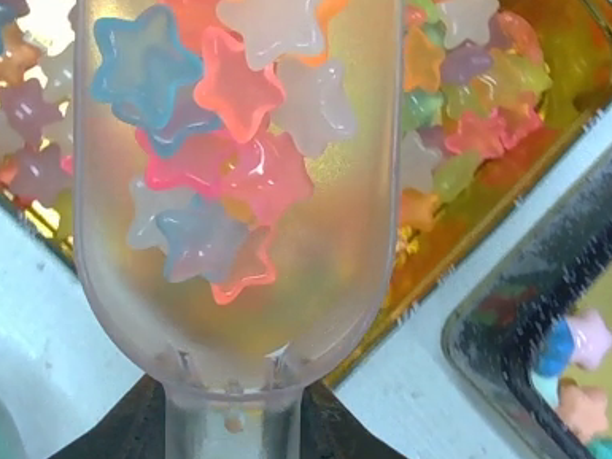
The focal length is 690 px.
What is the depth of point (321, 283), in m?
0.12
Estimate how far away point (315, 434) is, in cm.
10.9
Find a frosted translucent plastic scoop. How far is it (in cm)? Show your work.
Position in the image: (237, 26)
Opposite edges: (94, 308), (377, 308)
Span in pixels = 377 − 94 = 283 px
Actual span ≈ 5.0 cm
Distance from the camera = focal length × actual span / span in pixels = 690 × 5.0 / 283 = 12.2 cm
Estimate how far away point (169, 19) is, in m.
0.11
